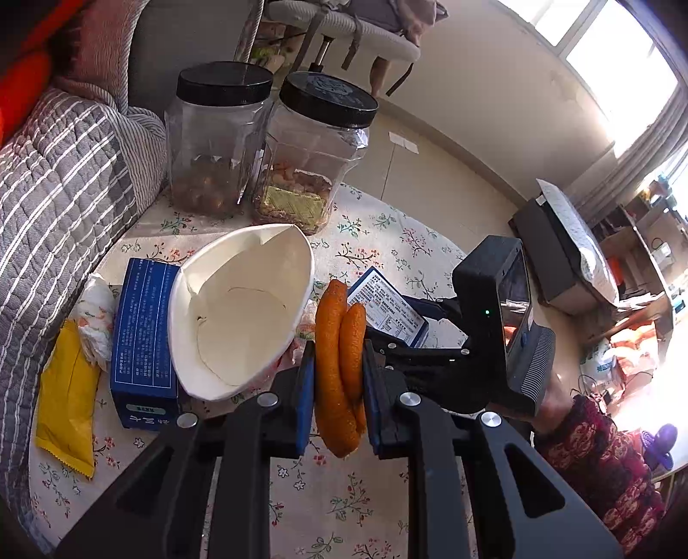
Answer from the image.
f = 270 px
[request] which is nearer, pixel 456,339 or pixel 497,121
[reply] pixel 456,339
[request] which is nearer, pixel 403,387 or pixel 518,327
[reply] pixel 403,387
[request] which is nearer, pixel 324,278 or pixel 511,338
[reply] pixel 511,338
[request] How far is it from pixel 456,339 over to pixel 403,387 in m?
[reply] 0.259 meters
